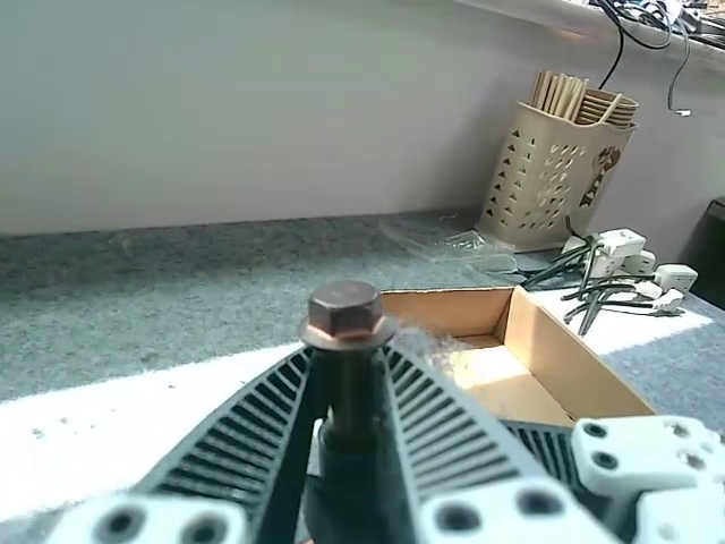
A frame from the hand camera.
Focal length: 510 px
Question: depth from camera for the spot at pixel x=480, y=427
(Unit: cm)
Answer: About 8.7 cm.

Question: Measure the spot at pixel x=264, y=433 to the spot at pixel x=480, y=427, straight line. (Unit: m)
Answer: About 0.037 m.

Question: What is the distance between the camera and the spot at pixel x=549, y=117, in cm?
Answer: About 55.1 cm.

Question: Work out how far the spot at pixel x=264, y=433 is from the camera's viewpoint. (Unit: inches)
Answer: About 3.5 in.

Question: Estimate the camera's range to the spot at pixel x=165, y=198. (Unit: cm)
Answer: About 46.9 cm.

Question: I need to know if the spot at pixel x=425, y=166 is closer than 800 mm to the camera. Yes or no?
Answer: Yes.

